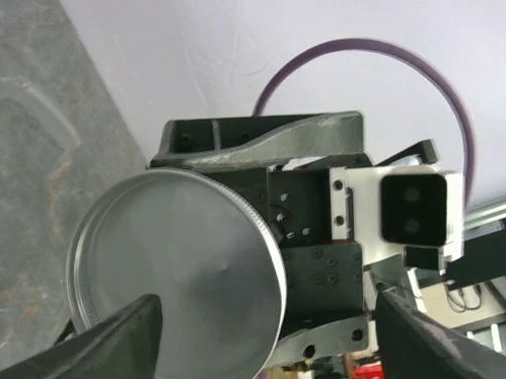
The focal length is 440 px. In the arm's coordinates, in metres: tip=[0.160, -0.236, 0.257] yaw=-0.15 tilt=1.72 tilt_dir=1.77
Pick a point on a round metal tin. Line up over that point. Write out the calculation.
Round metal tin: pixel (174, 279)
Going straight down, the gripper lands at: (265, 299)
Offset right in the picture: about -0.014 m
Offset up in the picture: about 0.013 m
Picture right, in the arm's axes = (cos(yaw), sin(yaw)) = (cos(-0.15), sin(-0.15)) = (0.989, -0.149)
Picture up, in the arm's axes = (-sin(yaw), cos(yaw)) = (0.149, 0.989)
Move = offset right * picture right + offset up * picture up = -0.014 * (0.989, -0.149) + 0.013 * (0.149, 0.989) = (-0.012, 0.015) m
Goal = tip + move = (0.160, -0.236) + (-0.012, 0.015) = (0.148, -0.221) m
Length of the move = sqrt((-0.012)^2 + 0.015^2) = 0.019 m
Lined up already (within 0.02 m)? 0.019 < 0.02, so yes
